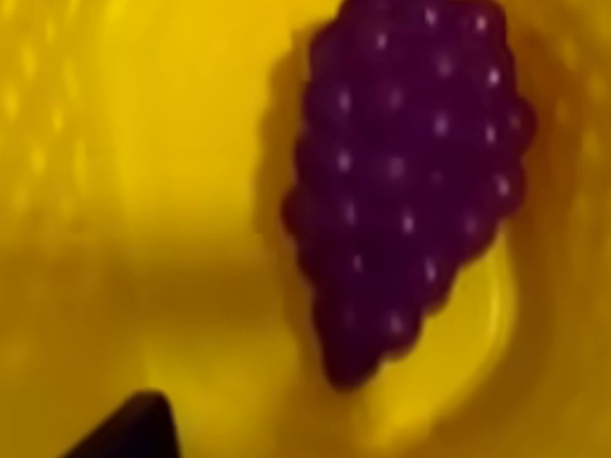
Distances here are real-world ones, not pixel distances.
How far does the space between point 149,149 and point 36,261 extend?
0.062 meters

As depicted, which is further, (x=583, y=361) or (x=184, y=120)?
(x=184, y=120)

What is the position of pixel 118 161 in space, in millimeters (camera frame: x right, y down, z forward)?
(-63, -23, 304)

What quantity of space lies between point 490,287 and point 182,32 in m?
0.134

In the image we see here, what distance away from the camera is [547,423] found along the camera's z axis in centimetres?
24.8

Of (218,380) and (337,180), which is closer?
(337,180)

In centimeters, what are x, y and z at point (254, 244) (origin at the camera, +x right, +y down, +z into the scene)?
(-1.6, 0.5, 29.8)

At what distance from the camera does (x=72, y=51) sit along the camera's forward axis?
0.984 feet

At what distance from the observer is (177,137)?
1.002 ft

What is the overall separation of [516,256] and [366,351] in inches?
2.32

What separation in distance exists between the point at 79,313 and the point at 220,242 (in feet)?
0.172

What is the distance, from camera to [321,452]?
11.30 inches

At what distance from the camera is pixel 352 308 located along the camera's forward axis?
267 mm

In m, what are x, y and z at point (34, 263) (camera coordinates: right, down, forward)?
(-0.079, 0.010, 0.260)

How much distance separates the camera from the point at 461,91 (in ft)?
0.852

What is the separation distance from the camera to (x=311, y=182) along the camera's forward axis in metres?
0.270

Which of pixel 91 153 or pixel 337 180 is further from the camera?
pixel 91 153

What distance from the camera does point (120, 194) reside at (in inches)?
11.93

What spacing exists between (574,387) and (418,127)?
85 mm

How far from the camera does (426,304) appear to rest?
10.48 inches

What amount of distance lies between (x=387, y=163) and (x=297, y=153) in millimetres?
30
